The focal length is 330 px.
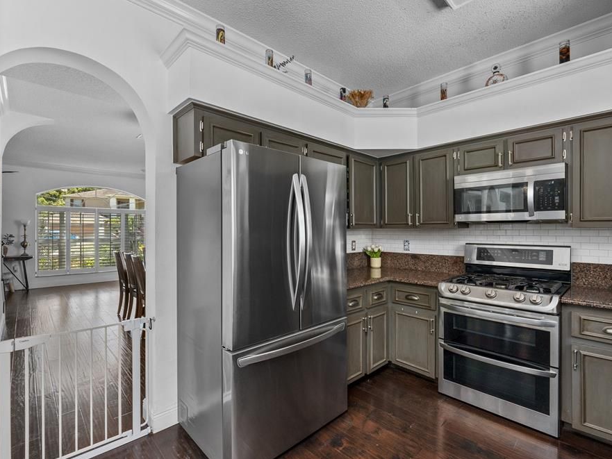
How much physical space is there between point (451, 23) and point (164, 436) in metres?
3.68

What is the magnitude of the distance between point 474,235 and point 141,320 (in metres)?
2.96

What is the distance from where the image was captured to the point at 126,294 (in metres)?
4.90

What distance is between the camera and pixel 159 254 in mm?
2296

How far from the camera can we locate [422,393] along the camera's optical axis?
269 centimetres

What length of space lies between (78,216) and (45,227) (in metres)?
0.70

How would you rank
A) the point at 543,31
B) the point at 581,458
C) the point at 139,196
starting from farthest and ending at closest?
the point at 139,196 > the point at 543,31 > the point at 581,458

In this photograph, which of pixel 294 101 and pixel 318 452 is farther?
pixel 294 101

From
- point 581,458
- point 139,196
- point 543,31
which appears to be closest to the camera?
point 581,458

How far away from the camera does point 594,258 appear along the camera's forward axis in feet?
8.17

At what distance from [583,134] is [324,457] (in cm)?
284

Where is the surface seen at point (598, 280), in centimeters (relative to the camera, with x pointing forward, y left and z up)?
(246, -226, -39)

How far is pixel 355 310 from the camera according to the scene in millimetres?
2749

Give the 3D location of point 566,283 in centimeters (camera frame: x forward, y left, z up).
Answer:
(257, -209, -43)

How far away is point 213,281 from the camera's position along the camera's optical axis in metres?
1.90

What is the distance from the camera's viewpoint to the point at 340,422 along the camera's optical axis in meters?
2.32

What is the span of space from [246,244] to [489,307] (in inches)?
72.8

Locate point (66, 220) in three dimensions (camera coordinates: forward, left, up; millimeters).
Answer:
(8175, 5835, 220)

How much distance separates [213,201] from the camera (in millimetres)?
1902

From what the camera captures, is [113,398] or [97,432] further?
[113,398]

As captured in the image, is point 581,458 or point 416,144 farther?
point 416,144

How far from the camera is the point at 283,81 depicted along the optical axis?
2544mm

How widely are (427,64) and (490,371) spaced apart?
2.80 m
